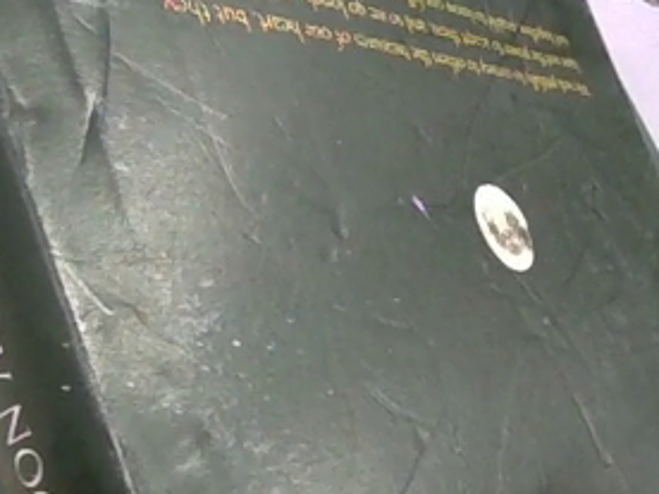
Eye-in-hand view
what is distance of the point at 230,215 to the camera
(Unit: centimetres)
11.4 centimetres
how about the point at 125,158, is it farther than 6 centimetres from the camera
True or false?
true
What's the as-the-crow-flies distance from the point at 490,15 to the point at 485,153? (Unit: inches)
1.4 inches
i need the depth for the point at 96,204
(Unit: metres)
0.102 metres
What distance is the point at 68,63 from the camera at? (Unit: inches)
4.2 inches
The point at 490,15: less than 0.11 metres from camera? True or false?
false
